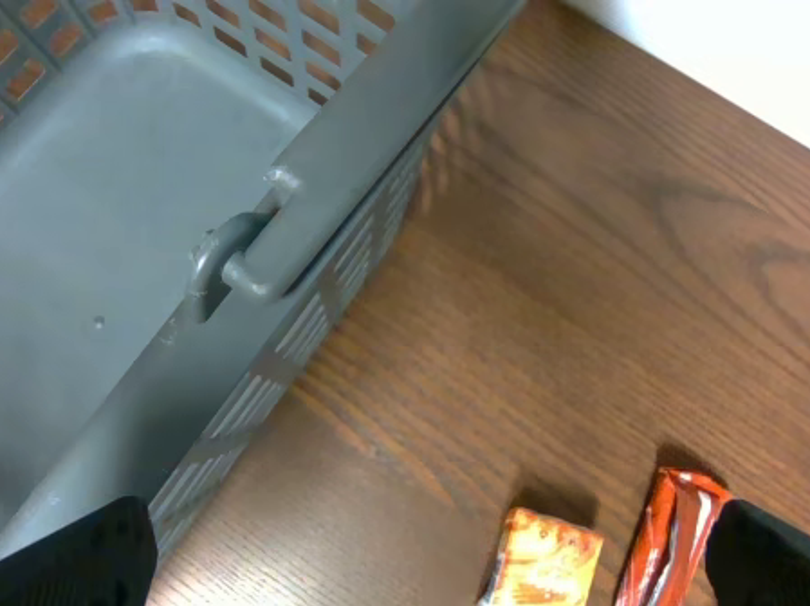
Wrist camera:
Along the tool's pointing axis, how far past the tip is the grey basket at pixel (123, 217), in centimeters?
The grey basket at pixel (123, 217) is 25.6 centimeters ahead.
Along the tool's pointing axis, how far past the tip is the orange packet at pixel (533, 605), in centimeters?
The orange packet at pixel (533, 605) is 15.0 centimeters ahead.
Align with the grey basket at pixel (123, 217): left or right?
My answer: left.
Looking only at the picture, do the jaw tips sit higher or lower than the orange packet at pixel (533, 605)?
In the picture, the jaw tips appear higher than the orange packet at pixel (533, 605).
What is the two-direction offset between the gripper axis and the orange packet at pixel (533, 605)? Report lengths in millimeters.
Aligning the claw with the orange packet at pixel (533, 605) in the gripper's frame takes 59 millimeters right and 207 millimeters down.
